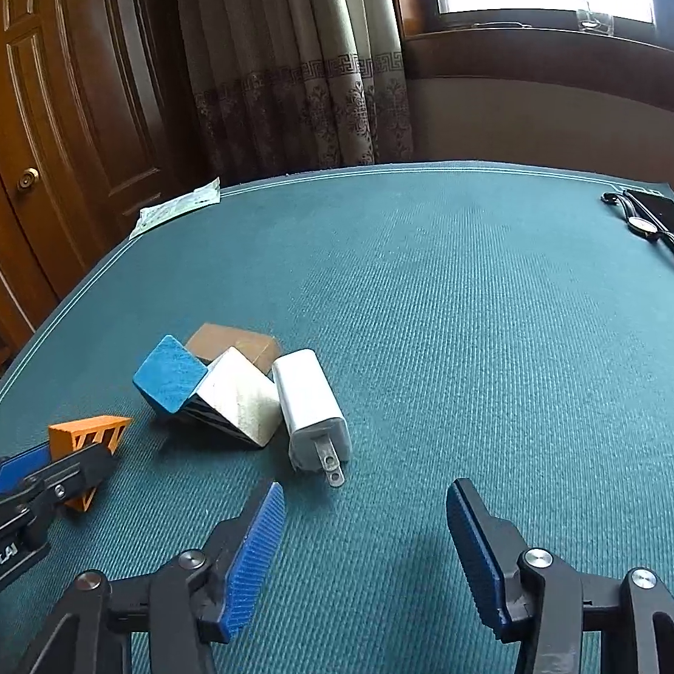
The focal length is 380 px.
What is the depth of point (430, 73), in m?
0.579
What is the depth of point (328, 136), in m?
0.728
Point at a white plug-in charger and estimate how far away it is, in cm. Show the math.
Pixel: (313, 415)
Endpoints: (286, 425), (341, 413)
Size in pixels = √((341 - 286)² + (425 - 413)²) = 56 px
Actual size ≈ 2.1 cm
Depth = focal length · actual size / size in pixels = 380 · 2.1 / 56 = 14.2 cm
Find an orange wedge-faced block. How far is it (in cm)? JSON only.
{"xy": [67, 437], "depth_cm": 13.4}
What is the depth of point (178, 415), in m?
0.179
